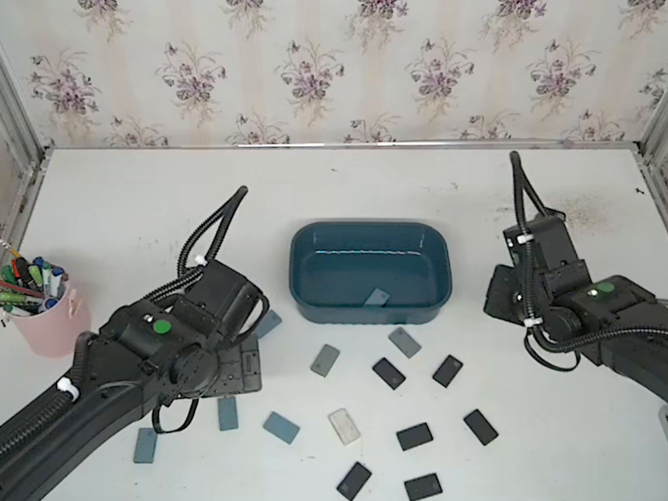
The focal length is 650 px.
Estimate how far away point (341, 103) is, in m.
1.19
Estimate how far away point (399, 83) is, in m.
1.17
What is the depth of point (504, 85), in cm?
117.7
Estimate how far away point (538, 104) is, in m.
1.21
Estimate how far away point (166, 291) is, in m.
0.63
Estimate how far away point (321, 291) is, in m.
1.01
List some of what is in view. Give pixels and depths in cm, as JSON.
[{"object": "white eraser", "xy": [340, 420], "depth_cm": 88.5}, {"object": "teal plastic storage box", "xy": [334, 266], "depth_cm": 103.4}, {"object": "grey eraser", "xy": [325, 357], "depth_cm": 94.8}, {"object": "grey-blue eraser", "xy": [282, 429], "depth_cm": 88.1}, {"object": "grey eraser by box", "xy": [403, 342], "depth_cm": 96.4}, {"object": "grey eraser", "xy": [146, 439], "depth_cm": 86.6}]
